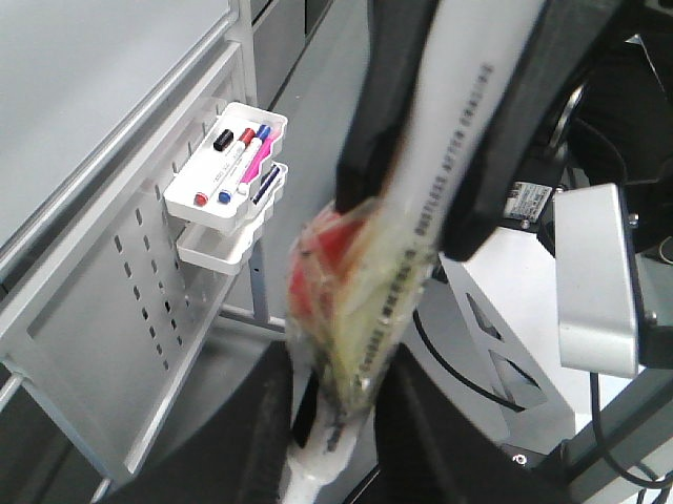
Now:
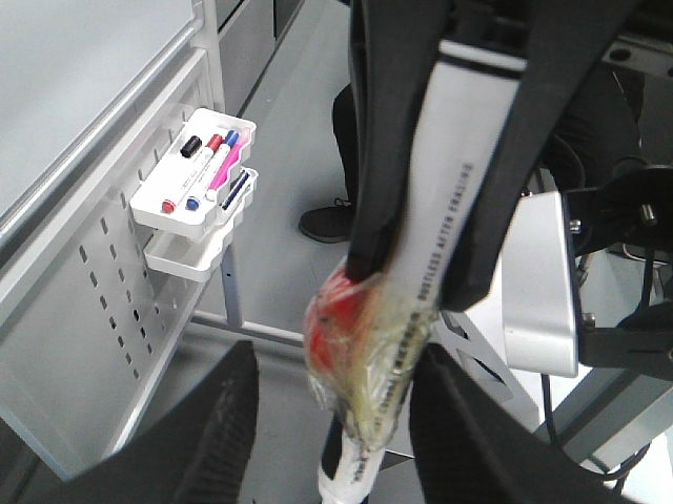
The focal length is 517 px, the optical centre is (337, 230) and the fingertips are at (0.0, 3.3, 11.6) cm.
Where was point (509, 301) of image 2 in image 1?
[564, 297]
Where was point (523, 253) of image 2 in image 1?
[578, 246]
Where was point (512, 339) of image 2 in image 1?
[567, 336]
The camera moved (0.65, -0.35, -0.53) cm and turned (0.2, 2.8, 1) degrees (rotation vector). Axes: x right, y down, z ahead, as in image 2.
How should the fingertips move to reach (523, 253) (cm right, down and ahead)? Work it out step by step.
In image 1: (578, 246)
Lens distortion: small
With the camera's turn undone = (578, 246) rotated by (-0.2, -2.8, -1) degrees = (548, 244)
Shift in x = 548 - 523 = 25 px
Pixels from centre = 548 - 337 = 211 px
Depth = (focal length * move right - pixels from centre * move ahead) / shift = (517 * 0.65 - 211 * (-0.53)) / 25 = (336.05 - (-111.83)) / 25 = 447.88 / 25 = 17.9 cm
Right of the camera = (x - centre x) * depth / focal length = (523 - 337) * 17.9 / 517 = 6.4 cm
Down from the camera = (y - centre y) * depth / focal length = (253 - 230) * 17.9 / 517 = 0.8 cm
From the fingertips = (right, down, depth) - fingertips = (6.4, 0.8, 17.9) - (0.0, 3.3, 11.6) = (6.4, -2.5, 6.3) cm
Between the fingers? no
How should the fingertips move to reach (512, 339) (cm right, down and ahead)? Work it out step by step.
In image 1: (567, 336)
Lens distortion: small
With the camera's turn undone = (567, 336) rotated by (-0.2, -2.8, -1) degrees = (539, 332)
Shift in x = 539 - 512 = 27 px
Pixels from centre = 539 - 337 = 202 px
Depth = (focal length * move right - pixels from centre * move ahead) / shift = (517 * 0.65 - 202 * (-0.53)) / 27 = (336.05 - (-107.06)) / 27 = 443.11 / 27 = 16.4 cm
Right of the camera = (x - centre x) * depth / focal length = (512 - 337) * 16.4 / 517 = 5.6 cm
Down from the camera = (y - centre y) * depth / focal length = (339 - 230) * 16.4 / 517 = 3.5 cm
From the fingertips = (right, down, depth) - fingertips = (5.6, 3.5, 16.4) - (0.0, 3.3, 11.6) = (5.6, 0.2, 4.8) cm
Between the fingers? no
